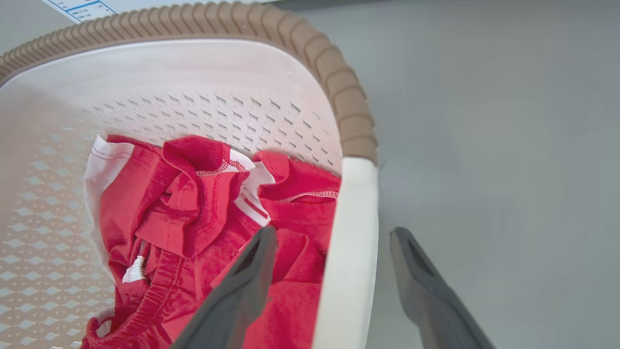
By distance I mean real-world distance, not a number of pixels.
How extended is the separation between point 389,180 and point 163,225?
0.182 m

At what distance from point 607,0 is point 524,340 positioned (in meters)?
0.240

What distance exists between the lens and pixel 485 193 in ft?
0.618

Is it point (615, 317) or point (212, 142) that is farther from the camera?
point (212, 142)

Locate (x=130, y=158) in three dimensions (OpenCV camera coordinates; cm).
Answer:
(-15.9, -1.3, 26.4)

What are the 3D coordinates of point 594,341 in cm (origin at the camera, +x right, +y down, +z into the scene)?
(16.7, 9.7, 13.9)

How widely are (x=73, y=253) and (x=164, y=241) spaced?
106 millimetres

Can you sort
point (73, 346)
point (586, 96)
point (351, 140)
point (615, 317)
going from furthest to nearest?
1. point (73, 346)
2. point (586, 96)
3. point (615, 317)
4. point (351, 140)

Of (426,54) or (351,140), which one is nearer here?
(351,140)

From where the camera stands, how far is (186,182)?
0.237 meters

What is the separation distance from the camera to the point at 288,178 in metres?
0.207

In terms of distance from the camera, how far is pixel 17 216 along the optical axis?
0.231 metres

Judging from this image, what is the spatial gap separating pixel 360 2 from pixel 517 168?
19.8 cm

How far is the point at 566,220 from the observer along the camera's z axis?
6.45 inches

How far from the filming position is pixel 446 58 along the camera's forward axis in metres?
0.228

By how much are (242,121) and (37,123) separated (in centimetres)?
15.7

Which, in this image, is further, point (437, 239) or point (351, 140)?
point (437, 239)

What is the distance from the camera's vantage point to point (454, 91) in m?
0.218

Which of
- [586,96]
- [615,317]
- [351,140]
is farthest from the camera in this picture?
[586,96]

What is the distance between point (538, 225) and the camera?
6.66 inches

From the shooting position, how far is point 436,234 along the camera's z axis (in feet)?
0.639

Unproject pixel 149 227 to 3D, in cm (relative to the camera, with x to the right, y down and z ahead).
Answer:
(-12.9, 4.3, 23.3)

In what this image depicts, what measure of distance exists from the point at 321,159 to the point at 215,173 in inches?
3.81
